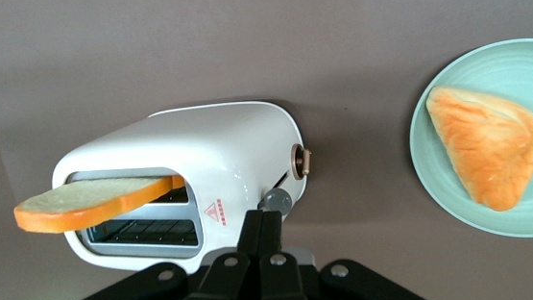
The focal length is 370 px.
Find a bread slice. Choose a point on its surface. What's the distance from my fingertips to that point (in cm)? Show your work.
Where the fingertips would meet: pixel (267, 224), depth ≈ 15.5 cm
Bread slice: pixel (492, 138), depth ≈ 33.4 cm
Ahead = object depth - fingertip depth = 33.4 - 15.5 = 17.9 cm
Right of the fingertips ≈ 19.3 cm
Down from the fingertips ≈ -1.5 cm
Straight-line distance = √(ahead² + right² + down²) = √(17.9² + 19.3² + (-1.5)²) = 26.4 cm
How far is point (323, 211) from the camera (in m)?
0.454
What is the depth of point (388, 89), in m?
0.401
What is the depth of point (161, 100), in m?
0.496
